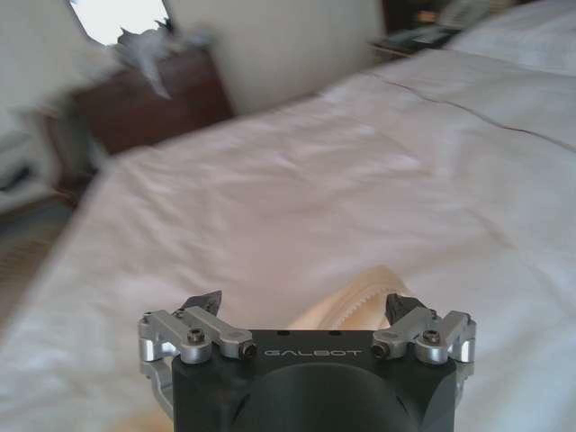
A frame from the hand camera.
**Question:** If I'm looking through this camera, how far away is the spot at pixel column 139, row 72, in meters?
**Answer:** It's roughly 2.722 m from the lens.

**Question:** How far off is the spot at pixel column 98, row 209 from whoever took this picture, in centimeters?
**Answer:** Approximately 121.0 cm.

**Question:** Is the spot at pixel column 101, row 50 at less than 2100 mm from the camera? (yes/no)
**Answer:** no

